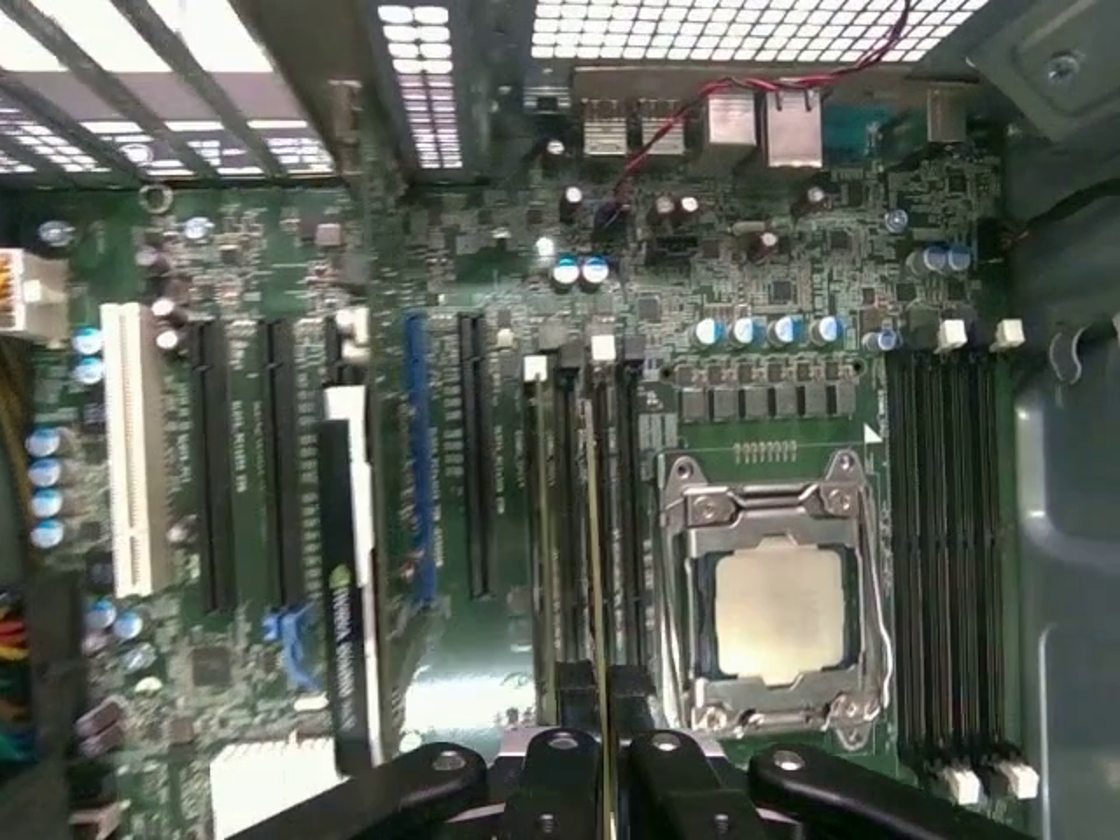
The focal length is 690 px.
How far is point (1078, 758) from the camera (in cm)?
22.3
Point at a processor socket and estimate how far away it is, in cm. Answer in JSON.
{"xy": [776, 643], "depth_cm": 22.6}
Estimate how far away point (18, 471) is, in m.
0.205
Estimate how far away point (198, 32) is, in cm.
13.4
